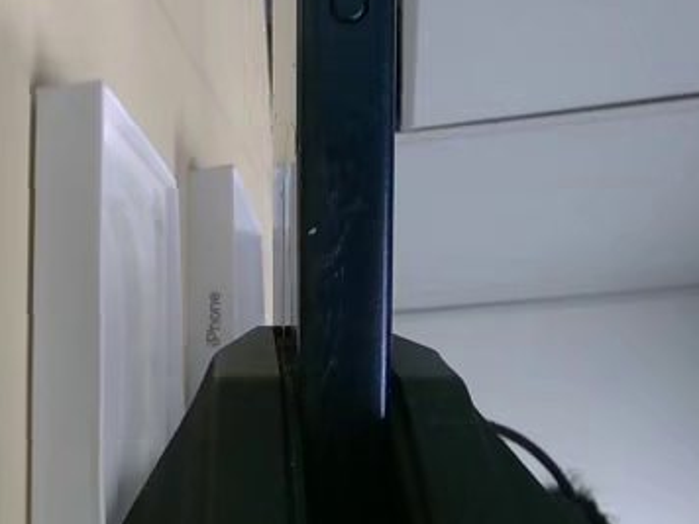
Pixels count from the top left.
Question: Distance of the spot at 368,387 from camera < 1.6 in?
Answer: No

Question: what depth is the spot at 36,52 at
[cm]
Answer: 22.4 cm.

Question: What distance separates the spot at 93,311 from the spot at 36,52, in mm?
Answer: They're about 85 mm apart.

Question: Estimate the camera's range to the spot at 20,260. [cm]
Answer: It's 20.0 cm away.

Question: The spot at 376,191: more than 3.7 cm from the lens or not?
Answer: Yes

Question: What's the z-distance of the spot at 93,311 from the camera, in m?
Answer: 0.200 m, roughly.

